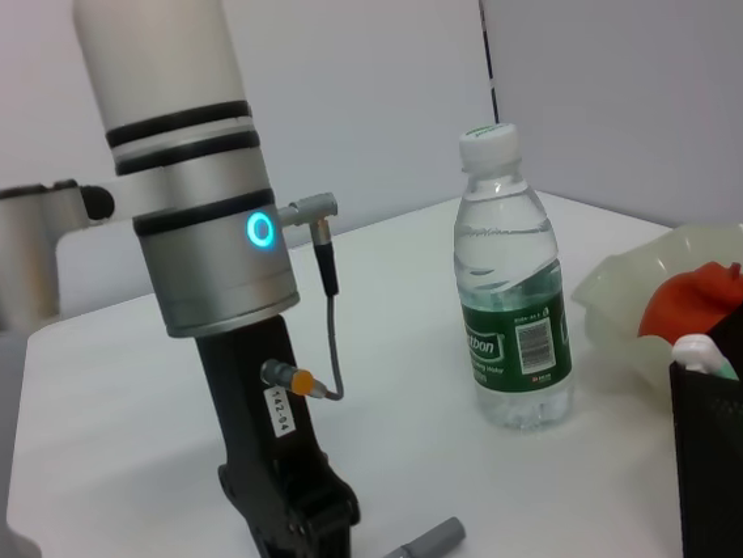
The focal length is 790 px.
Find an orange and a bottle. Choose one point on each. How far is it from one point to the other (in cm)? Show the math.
Orange: pixel (686, 303), depth ≈ 47.9 cm
Bottle: pixel (510, 283), depth ≈ 44.5 cm
Gap in the image plane ≈ 11.2 cm
Depth gap = 47.9 - 44.5 = 3.4 cm
Distance = √(gap in the image plane² + depth gap²) = √(11.2² + 3.4²) = 11.7 cm
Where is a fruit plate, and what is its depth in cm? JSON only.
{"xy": [616, 295], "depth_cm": 53.3}
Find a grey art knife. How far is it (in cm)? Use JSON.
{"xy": [407, 557], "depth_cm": 38.2}
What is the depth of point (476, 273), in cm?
45.1
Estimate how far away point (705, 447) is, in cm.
30.1
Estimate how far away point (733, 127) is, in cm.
63.9
